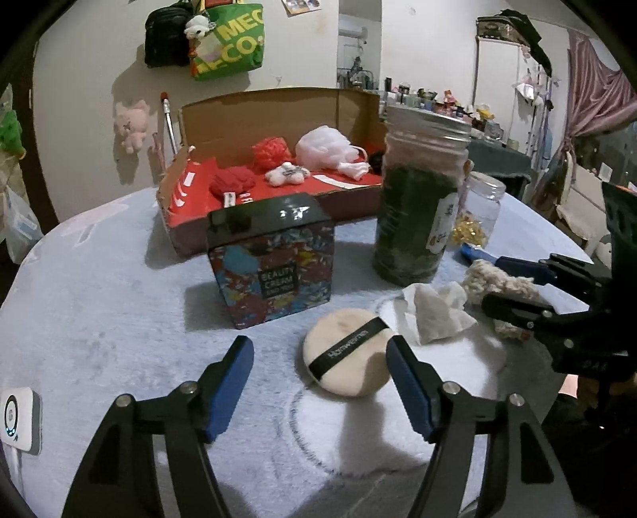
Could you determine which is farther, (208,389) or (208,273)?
(208,273)

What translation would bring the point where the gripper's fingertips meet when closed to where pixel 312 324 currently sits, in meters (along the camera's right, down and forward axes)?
(-0.004, -0.004, 0.024)

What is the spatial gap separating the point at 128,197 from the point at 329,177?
14.46 inches

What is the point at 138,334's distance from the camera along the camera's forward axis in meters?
0.138

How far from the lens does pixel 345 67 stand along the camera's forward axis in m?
2.889

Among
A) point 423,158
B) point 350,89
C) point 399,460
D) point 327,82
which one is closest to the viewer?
point 399,460

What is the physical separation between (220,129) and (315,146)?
17.1 centimetres

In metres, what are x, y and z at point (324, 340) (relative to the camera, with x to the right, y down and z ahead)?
(0.003, 0.035, 0.132)

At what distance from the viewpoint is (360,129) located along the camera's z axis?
43.0 cm

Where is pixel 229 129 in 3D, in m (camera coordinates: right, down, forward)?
(-0.154, -0.252, 0.345)

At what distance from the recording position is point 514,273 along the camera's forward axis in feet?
0.531

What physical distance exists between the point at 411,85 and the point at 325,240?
1741mm

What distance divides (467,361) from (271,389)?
12.2cm

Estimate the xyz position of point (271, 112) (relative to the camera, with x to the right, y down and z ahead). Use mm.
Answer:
(-84, -287, 354)

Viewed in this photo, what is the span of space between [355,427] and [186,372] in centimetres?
10.1

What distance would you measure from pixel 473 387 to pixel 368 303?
0.093 metres

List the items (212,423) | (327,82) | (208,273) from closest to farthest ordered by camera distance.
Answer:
1. (212,423)
2. (208,273)
3. (327,82)

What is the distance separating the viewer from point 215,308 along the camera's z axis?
0.527ft

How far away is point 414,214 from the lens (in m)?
0.145

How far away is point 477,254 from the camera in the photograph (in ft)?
0.640

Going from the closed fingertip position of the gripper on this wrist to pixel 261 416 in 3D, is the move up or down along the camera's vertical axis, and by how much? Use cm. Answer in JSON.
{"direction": "down", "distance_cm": 3.8}

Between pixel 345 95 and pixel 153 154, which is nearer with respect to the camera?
pixel 345 95

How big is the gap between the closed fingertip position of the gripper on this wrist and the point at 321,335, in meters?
0.004

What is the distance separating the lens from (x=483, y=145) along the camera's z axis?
0.865 metres

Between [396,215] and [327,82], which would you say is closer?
[396,215]

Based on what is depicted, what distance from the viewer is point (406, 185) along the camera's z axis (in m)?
0.138

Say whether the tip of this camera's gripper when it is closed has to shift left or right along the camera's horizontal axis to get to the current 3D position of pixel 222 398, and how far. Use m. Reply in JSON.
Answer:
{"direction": "left", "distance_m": 0.034}
